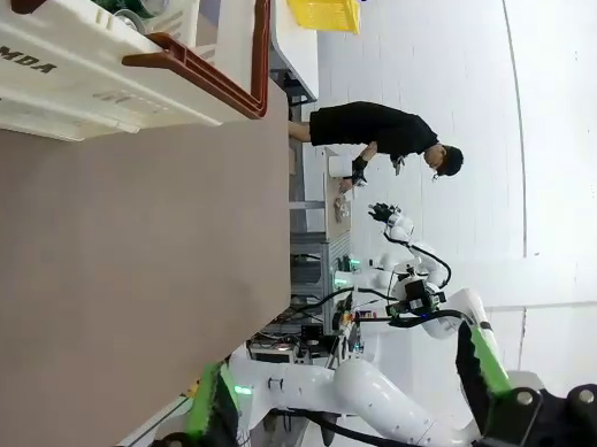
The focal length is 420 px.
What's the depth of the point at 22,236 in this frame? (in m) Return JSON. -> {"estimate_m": 0.31}
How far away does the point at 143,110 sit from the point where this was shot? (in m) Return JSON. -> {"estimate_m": 0.27}
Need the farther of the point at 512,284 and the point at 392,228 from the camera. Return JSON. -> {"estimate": "point at 512,284"}
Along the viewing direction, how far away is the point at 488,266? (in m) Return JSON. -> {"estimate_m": 3.79}
